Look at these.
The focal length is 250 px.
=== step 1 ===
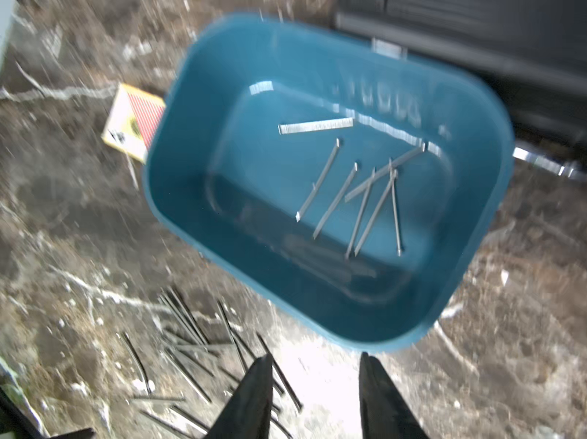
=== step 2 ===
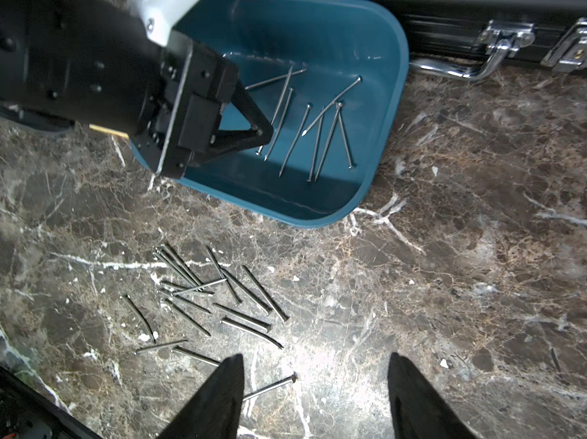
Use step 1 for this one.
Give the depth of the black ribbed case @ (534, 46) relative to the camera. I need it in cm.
The scene depth at the black ribbed case @ (534, 46) is 12.6 cm.
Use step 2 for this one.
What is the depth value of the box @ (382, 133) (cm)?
The z-distance from the camera to the box @ (382, 133) is 16.9 cm.
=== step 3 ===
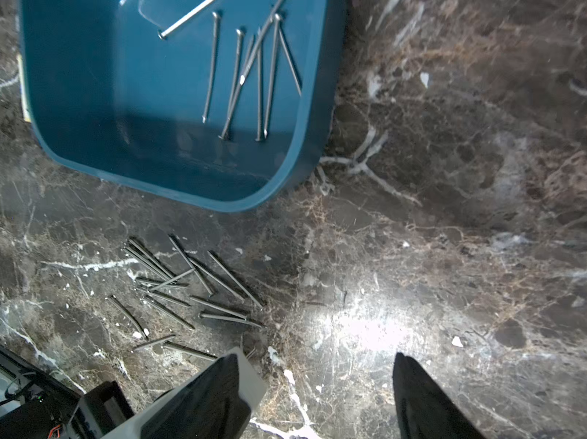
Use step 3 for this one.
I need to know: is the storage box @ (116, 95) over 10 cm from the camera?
Yes
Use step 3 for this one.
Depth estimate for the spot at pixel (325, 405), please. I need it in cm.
Looking through the camera, the spot at pixel (325, 405) is about 20.2 cm away.
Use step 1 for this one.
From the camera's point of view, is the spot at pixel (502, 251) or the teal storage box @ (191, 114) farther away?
Of the two, the teal storage box @ (191, 114) and the spot at pixel (502, 251), the farther is the teal storage box @ (191, 114).
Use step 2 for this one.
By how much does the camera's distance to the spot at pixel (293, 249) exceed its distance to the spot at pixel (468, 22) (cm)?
The camera's distance to the spot at pixel (293, 249) is greater than its distance to the spot at pixel (468, 22) by 8.1 cm.
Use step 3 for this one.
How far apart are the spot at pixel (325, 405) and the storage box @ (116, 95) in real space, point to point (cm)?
The straight-line distance between the spot at pixel (325, 405) and the storage box @ (116, 95) is 33.0 cm.
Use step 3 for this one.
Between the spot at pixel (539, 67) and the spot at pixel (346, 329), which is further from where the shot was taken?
Checking the spot at pixel (346, 329) against the spot at pixel (539, 67), the farther from the camera turns out to be the spot at pixel (346, 329).
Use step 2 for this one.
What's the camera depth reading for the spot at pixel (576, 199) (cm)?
Seen from the camera, the spot at pixel (576, 199) lies at a depth of 17.6 cm.
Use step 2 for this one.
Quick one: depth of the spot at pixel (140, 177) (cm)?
The range from the camera to the spot at pixel (140, 177) is 33.7 cm.
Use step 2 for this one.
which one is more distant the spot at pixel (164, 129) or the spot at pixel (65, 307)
Comparing the spot at pixel (65, 307) and the spot at pixel (164, 129), the more distant object is the spot at pixel (65, 307).
